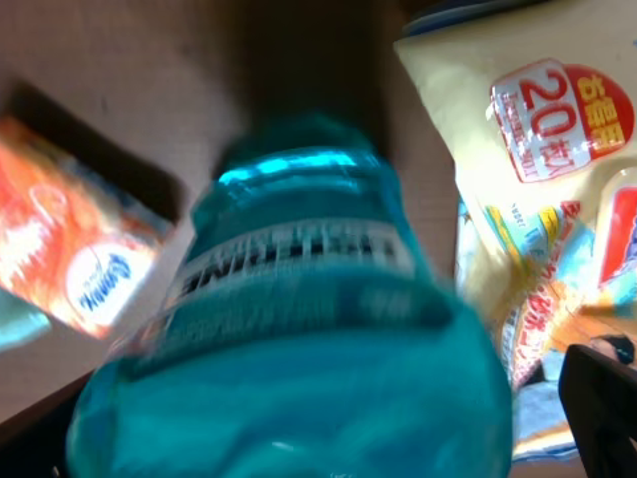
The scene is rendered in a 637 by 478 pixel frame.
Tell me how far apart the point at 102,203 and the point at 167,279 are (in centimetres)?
5.2

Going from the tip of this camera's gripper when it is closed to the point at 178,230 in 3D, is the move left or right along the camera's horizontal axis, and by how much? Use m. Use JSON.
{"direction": "left", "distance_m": 0.063}

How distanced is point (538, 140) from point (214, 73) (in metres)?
0.12

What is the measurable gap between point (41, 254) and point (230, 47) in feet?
0.34

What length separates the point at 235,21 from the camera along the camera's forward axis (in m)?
0.16

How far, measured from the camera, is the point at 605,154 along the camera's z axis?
12.1cm

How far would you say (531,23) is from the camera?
12.1 centimetres

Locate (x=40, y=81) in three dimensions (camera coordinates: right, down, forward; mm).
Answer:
(-104, -59, 163)

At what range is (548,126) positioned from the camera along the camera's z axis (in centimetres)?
12.3

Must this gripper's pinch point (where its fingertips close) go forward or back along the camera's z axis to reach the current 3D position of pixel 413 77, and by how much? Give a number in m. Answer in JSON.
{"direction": "forward", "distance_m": 0.036}

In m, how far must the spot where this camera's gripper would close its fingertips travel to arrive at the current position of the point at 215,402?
0.04

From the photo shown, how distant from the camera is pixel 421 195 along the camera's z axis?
18.7cm

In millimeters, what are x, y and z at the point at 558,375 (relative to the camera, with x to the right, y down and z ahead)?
(50, 28, 87)

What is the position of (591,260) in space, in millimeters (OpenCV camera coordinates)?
(87, 7, 134)

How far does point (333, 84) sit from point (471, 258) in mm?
95

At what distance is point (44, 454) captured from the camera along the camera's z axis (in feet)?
0.23

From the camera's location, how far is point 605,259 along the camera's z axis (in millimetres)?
133

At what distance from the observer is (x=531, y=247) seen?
15.7cm

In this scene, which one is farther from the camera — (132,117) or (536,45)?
(132,117)

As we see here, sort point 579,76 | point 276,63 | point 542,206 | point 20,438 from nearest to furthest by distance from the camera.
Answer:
1. point 20,438
2. point 579,76
3. point 542,206
4. point 276,63

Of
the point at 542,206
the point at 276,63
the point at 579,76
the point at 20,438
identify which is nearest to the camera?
the point at 20,438

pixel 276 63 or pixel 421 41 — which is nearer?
pixel 421 41

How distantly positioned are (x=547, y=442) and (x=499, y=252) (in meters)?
0.10

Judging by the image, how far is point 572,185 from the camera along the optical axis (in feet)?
0.43

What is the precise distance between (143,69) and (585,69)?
0.15m

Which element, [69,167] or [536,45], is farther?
[69,167]

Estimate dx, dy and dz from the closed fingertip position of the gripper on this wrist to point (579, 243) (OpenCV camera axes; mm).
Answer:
(81, -33, 40)
